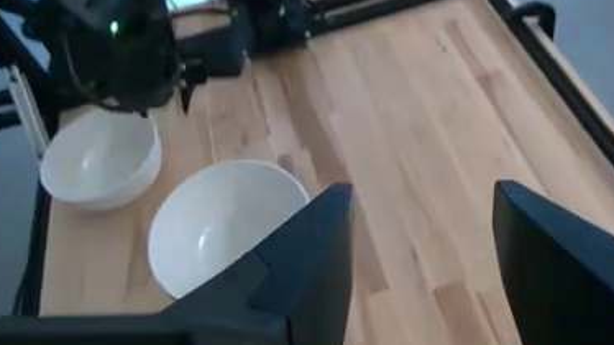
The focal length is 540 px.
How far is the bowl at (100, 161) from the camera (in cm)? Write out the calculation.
Physical size ≈ 15.6 cm
Edges: (41, 160), (160, 160)
Size in the image = 160 − 41 = 119 px
Distance = focal length × physical size ÷ size in the image = 540 × 15.6 ÷ 119 = 70.8 cm
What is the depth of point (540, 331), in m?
0.084
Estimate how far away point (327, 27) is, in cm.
91.4
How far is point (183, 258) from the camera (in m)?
0.485
